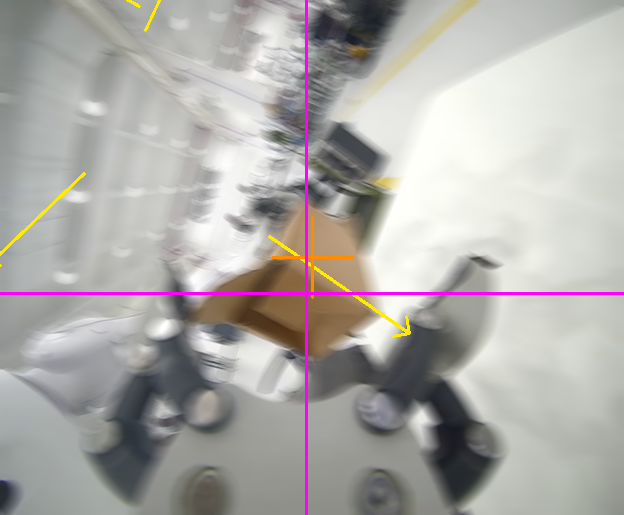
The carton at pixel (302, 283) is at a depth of 6.1 inches.
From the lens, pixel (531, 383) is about 8.3 inches away.
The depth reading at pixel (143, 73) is 155.1 inches.
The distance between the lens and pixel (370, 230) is 38.3 inches.
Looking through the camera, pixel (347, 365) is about 25.7 inches away.
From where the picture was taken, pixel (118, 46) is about 130.7 inches away.
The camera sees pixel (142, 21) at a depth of 137.8 inches.
